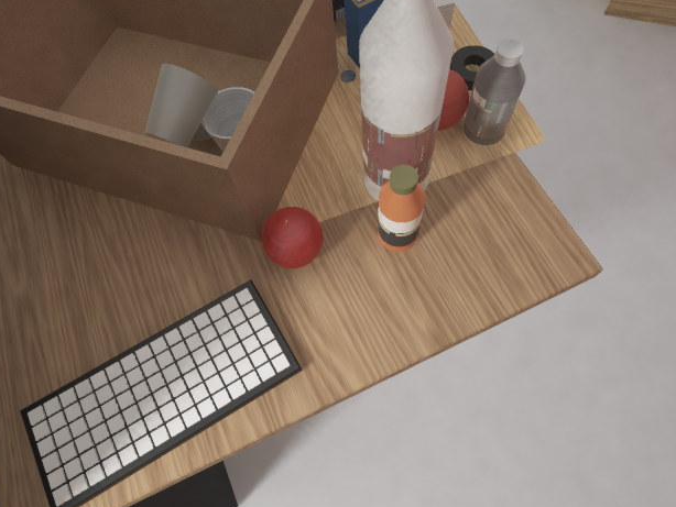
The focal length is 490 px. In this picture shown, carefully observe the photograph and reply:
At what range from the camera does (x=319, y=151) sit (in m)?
0.698

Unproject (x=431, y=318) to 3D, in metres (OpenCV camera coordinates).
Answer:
(0.112, 0.078, 0.591)

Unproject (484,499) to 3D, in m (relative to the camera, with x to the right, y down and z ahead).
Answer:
(0.404, 0.678, 1.345)

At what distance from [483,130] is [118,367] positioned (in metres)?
0.548

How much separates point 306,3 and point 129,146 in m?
0.264

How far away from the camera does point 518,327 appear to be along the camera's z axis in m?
1.530

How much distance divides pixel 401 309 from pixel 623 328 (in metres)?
1.224

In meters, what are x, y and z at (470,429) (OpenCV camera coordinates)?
(0.385, 0.511, 1.420)

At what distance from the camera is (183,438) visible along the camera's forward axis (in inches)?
21.31

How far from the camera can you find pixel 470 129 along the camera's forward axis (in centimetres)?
67.2

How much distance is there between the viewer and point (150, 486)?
1.761 feet

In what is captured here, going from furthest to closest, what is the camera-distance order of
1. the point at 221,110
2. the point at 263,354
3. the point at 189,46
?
the point at 189,46 > the point at 221,110 > the point at 263,354

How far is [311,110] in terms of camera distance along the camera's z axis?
26.86 inches

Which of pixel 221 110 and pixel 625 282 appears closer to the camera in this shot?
pixel 221 110

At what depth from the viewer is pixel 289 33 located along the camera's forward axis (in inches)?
22.08

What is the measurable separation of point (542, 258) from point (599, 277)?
1.132 metres

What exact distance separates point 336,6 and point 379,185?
1.127ft

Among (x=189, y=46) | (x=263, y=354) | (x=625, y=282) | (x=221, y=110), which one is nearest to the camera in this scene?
(x=263, y=354)

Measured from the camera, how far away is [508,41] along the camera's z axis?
0.569m

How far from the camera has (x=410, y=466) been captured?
4.564 feet

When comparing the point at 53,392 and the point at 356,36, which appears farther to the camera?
the point at 356,36

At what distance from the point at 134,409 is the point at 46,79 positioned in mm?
502
